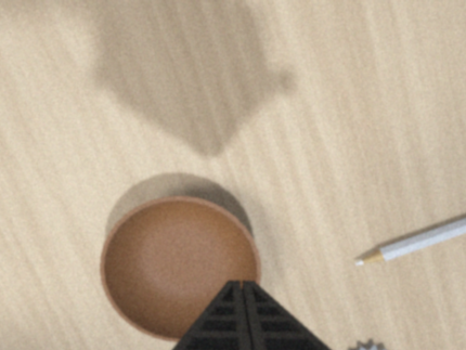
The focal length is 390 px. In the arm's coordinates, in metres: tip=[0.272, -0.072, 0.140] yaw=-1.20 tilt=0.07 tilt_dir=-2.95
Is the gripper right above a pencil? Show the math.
Pencil: pixel (435, 235)
Going straight down, the gripper lands at: (233, 199)
Error right in the picture ≈ 0.146 m
Error up in the picture ≈ -0.020 m
Picture right, in the arm's axes = (cos(yaw), sin(yaw)) = (cos(-1.20), sin(-1.20)) = (0.362, -0.932)
Picture up, in the arm's axes = (-sin(yaw), cos(yaw)) = (0.932, 0.362)
Move = error right × picture right + error up × picture up = 0.146 × (0.362, -0.932) + (-0.020) × (0.932, 0.362) = (0.034, -0.143) m
Target = tip + move = (0.272, -0.072) + (0.034, -0.143) = (0.306, -0.215) m
Distance to move = √(0.034² + (-0.143)²) = 0.147 m
Lined up (within 0.02 m)? 0.147 ≥ 0.02, so no
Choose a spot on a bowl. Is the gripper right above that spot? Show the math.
Bowl: pixel (173, 262)
Going straight down, the gripper lands at: (233, 199)
Error right in the picture ≈ -0.044 m
Error up in the picture ≈ -0.049 m
Picture right, in the arm's axes = (cos(yaw), sin(yaw)) = (cos(-1.20), sin(-1.20)) = (0.362, -0.932)
Picture up, in the arm's axes = (-sin(yaw), cos(yaw)) = (0.932, 0.362)
Move = error right × picture right + error up × picture up = -0.044 × (0.362, -0.932) + (-0.049) × (0.932, 0.362) = (-0.062, 0.023) m
Target = tip + move = (0.272, -0.072) + (-0.062, 0.023) = (0.210, -0.049) m
Distance to move = √((-0.062)² + 0.023²) = 0.066 m
Lined up (within 0.02 m)? 0.066 ≥ 0.02, so no
